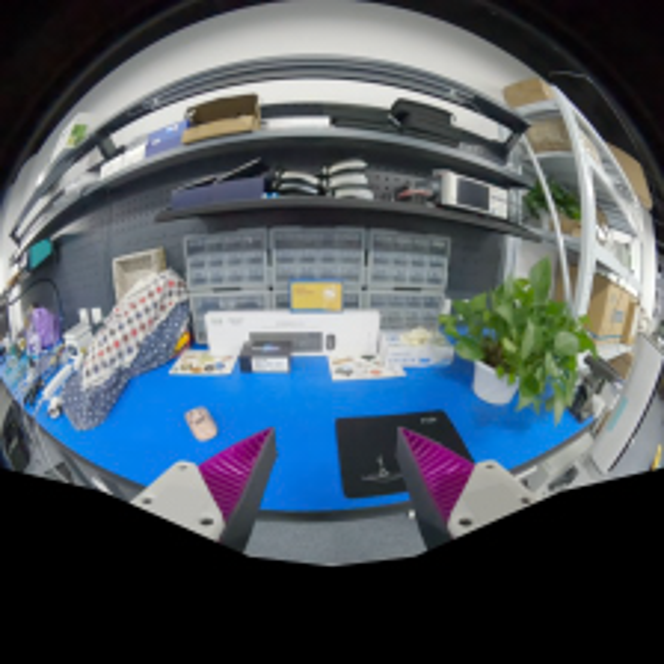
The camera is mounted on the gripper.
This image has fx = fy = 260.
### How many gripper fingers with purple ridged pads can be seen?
There are two gripper fingers with purple ridged pads.

### So how far away from us is the mouse at x=203, y=425 in this picture in centimeters?
Approximately 47.4 cm.

### The mouse at x=203, y=425 is how far from pixel x=256, y=321 in centimeters?
Roughly 36.1 cm in a straight line.

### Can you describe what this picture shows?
A fisheye view of a cluttered blue workbench with boxes, a leafy plant, a draped patterned cloth and small clear drawers, with shelves above and two gripper fingers in the foreground.

### Estimate the true distance between pixel x=425, y=360 and pixel x=493, y=386. [centimeters]
Looks like 24.2 cm.

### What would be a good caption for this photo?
A robot gripper reaches toward a busy blue workbench.

